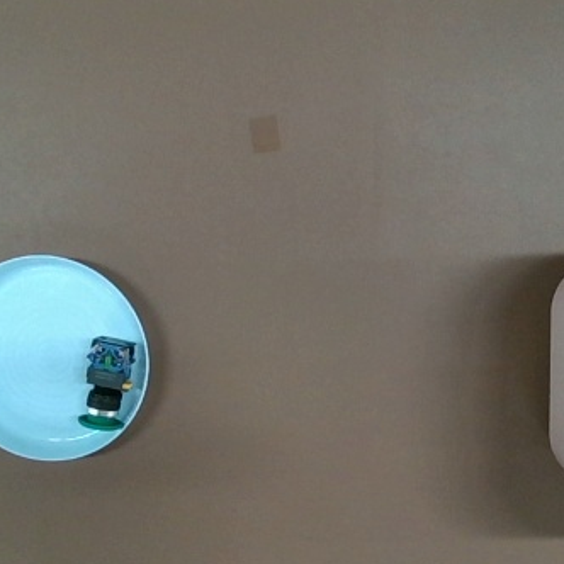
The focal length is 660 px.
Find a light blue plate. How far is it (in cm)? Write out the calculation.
Position in the image: (24, 325)
Edges: (46, 255), (46, 459)
Apparent size = 459 − 255 = 204 px
True size ≈ 18.5 cm
Distance from the camera = focal length × true size ÷ apparent size = 660 × 18.5 ÷ 204 = 59.9 cm
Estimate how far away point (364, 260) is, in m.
0.576
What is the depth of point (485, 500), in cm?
60.0
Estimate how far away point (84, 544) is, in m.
0.626
